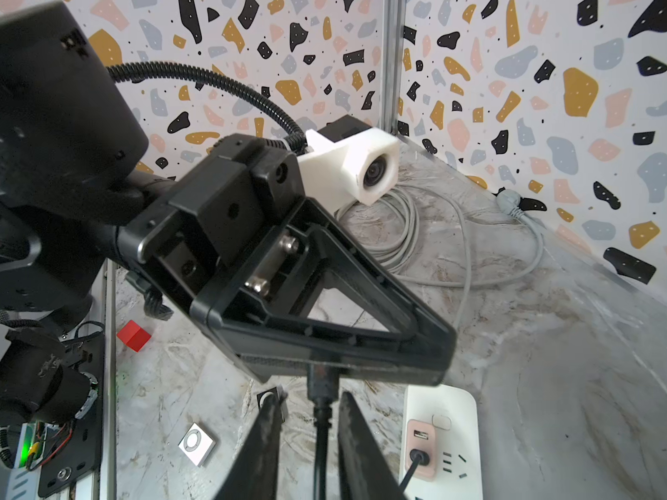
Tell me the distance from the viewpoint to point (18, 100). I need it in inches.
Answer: I'd estimate 3.3 inches.
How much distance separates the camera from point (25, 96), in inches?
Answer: The camera is 3.3 inches from point (25, 96).
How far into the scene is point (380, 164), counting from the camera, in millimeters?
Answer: Point (380, 164) sits about 155 millimeters away.
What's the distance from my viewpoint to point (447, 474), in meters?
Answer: Maybe 0.290 meters.
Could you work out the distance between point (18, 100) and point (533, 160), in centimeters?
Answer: Roughly 60.9 centimeters.
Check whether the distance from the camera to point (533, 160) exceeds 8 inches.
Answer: Yes.
